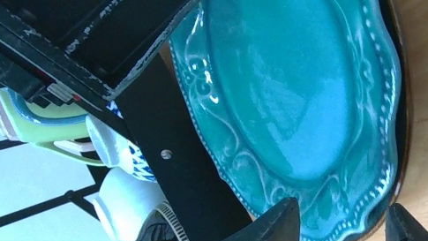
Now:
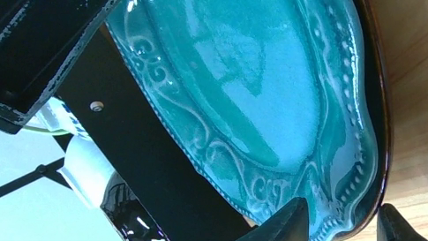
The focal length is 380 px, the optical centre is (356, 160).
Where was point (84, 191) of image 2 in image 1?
[114, 221]
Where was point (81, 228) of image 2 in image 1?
out of view
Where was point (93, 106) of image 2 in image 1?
[163, 154]
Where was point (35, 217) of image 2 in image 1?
out of view
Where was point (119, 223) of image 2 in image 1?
out of view
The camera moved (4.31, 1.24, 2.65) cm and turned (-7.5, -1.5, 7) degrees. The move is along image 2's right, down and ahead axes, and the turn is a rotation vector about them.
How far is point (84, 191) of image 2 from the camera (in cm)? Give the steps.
In image 1: (114, 221)
Lens distortion: small
With the camera's turn undone = (114, 221) rotated by (7.5, 1.5, -7) degrees = (138, 198)
Disparity in x = 138 - 84 = 54 px
Pixels from centre = 138 - 356 = -218 px
Depth = (focal length * move right - pixels from centre * move ahead) / disparity = (380 * 4.31 - (-218) * 2.65) / 54 = (1637.8 - (-577.7)) / 54 = 2215.5 / 54 = 41.0 cm
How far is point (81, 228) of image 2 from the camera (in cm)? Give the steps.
In image 1: out of view, so can't triangulate
Depth ~ 50.1 cm
